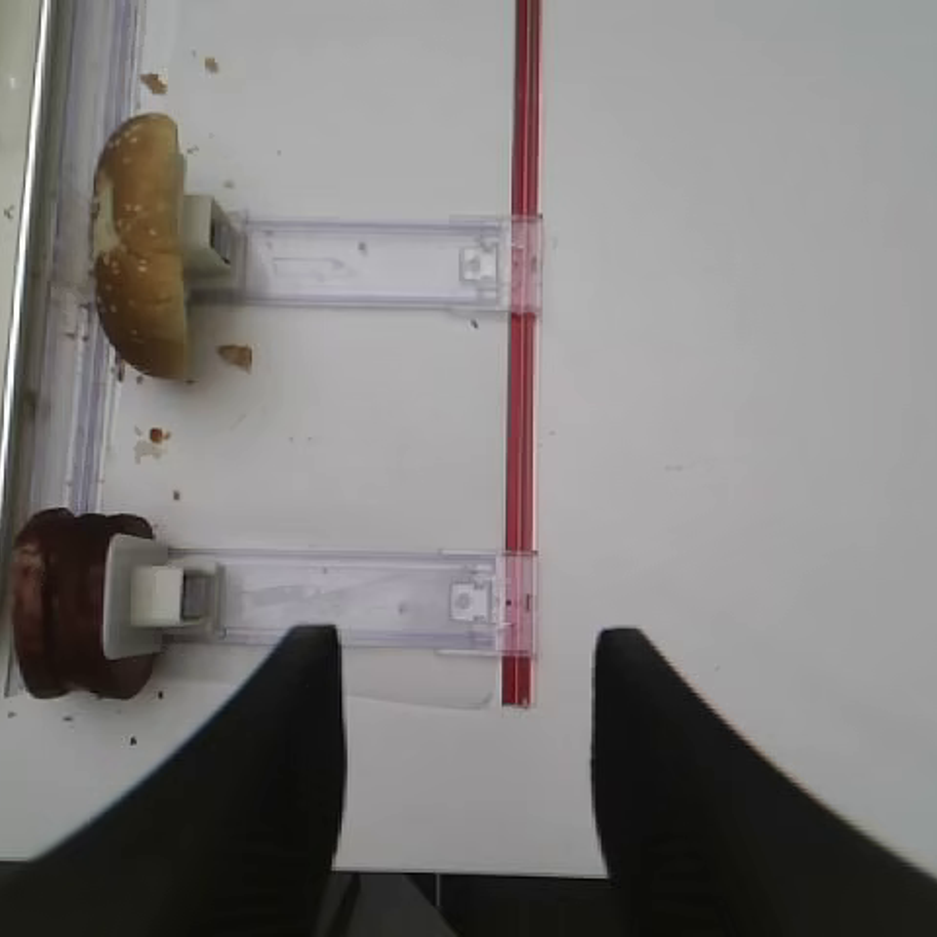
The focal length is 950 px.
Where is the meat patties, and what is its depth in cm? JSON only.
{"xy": [65, 606], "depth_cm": 29.9}
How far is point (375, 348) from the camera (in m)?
0.370
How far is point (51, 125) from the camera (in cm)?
38.4
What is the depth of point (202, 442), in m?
0.364
